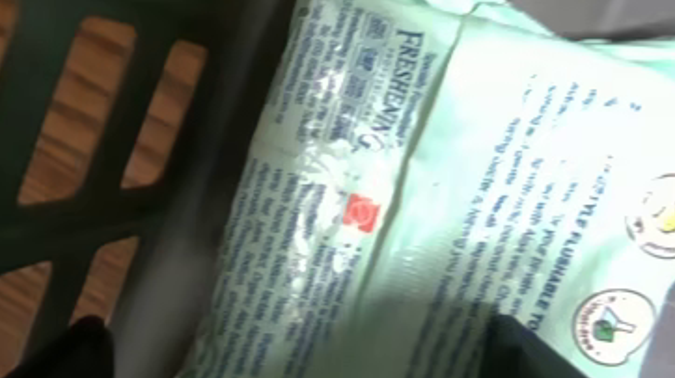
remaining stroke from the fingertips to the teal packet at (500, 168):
1.1 cm.
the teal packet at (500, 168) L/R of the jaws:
Right.
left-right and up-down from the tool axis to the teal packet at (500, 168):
3.4 cm right / 2.7 cm up.
